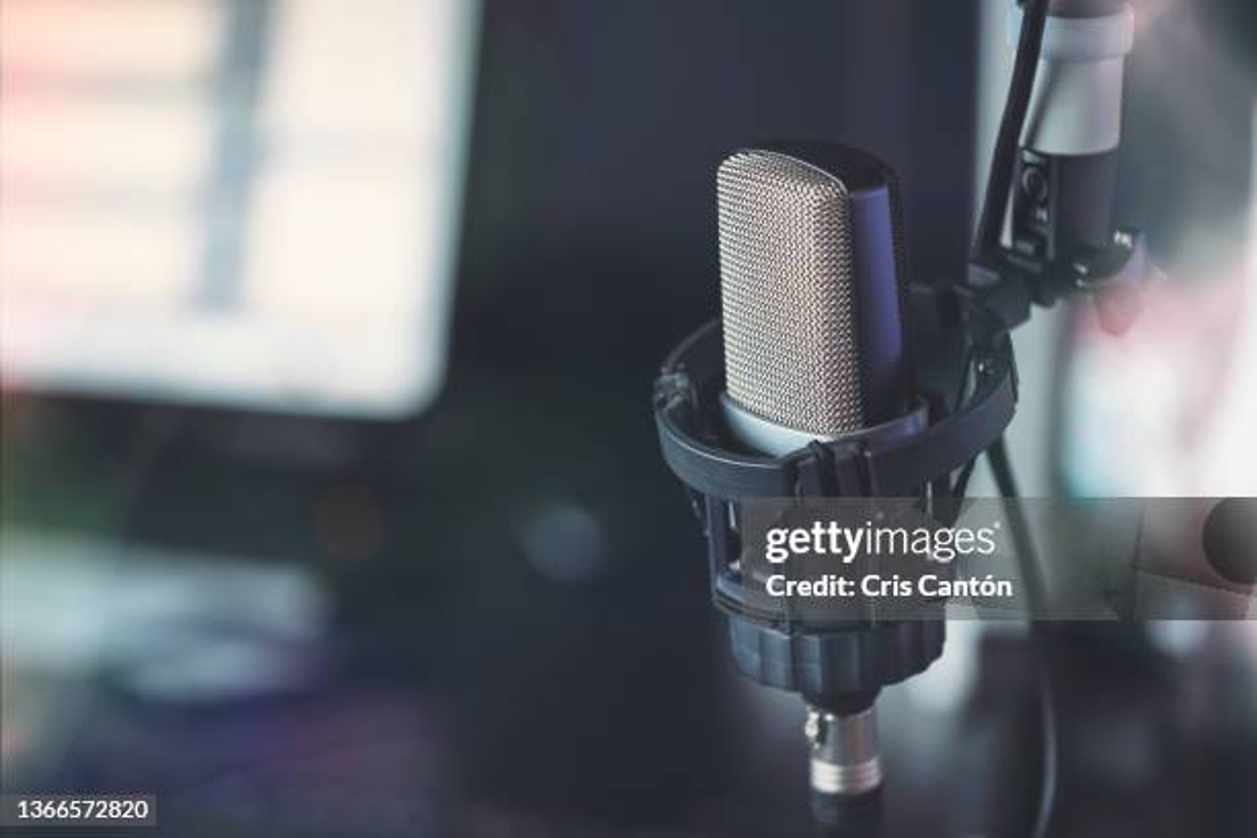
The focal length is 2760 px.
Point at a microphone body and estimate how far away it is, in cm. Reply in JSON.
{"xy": [816, 348], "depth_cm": 75.9}
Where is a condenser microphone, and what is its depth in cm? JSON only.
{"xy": [826, 422], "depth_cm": 76.5}
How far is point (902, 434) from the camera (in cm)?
76.7
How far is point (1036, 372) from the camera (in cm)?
100.8
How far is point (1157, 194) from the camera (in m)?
0.969
